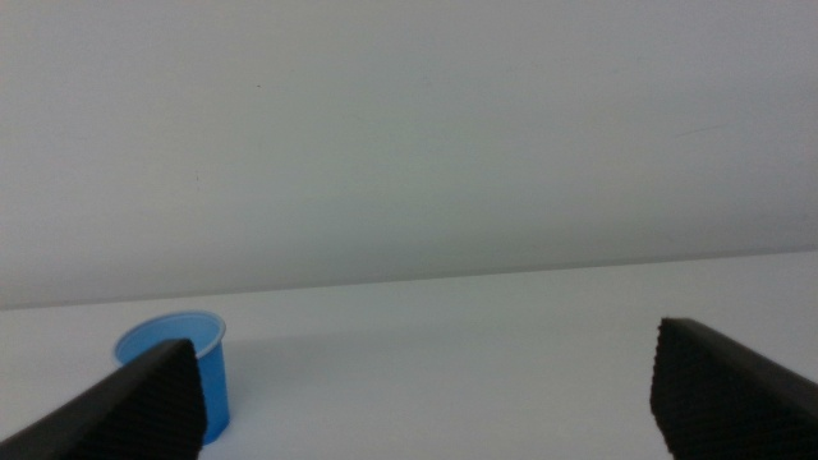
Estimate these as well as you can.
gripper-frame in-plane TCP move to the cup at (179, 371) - Left by 4.9 cm / up by 0.8 cm
